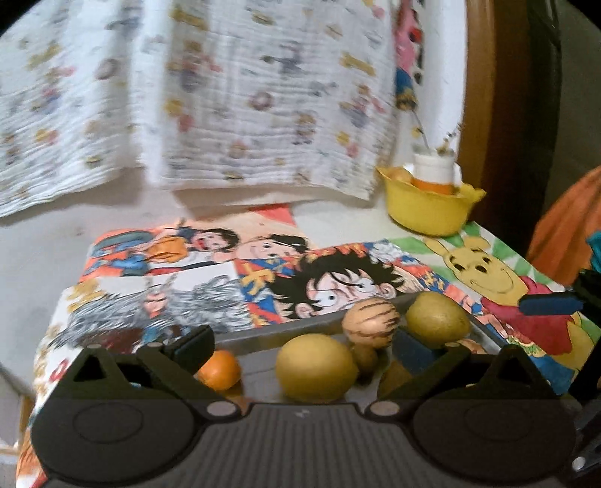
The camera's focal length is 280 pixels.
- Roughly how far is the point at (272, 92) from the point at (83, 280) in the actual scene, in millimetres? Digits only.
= 416
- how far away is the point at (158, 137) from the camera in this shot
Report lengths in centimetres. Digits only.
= 32.7
